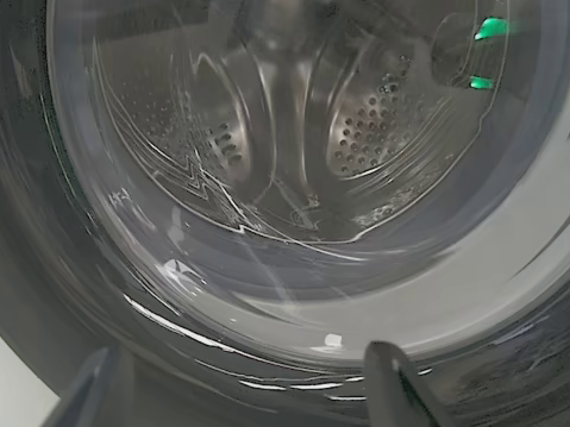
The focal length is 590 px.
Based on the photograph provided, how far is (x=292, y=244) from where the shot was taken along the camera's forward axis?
1.422 ft

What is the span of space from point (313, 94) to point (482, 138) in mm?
116

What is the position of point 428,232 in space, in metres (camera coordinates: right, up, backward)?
(0.104, -0.015, -0.427)

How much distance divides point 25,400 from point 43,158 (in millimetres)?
208

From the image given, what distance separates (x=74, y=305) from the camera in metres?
0.375

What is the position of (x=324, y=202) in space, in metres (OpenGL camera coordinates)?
(0.028, 0.006, -0.429)

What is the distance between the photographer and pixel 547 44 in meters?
0.368

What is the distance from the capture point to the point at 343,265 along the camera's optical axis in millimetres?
436

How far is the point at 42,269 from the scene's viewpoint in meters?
0.364

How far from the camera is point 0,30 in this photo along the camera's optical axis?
0.319 meters

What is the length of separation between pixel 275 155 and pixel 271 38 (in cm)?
7.7

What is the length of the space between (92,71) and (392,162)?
0.678ft

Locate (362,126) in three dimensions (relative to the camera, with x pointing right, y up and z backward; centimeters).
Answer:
(5.3, 5.8, -40.8)

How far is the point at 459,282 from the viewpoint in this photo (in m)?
0.423

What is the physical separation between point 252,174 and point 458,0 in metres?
0.170

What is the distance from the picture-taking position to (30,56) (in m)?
0.332

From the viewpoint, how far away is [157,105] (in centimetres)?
38.3

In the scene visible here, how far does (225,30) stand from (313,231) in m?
0.152
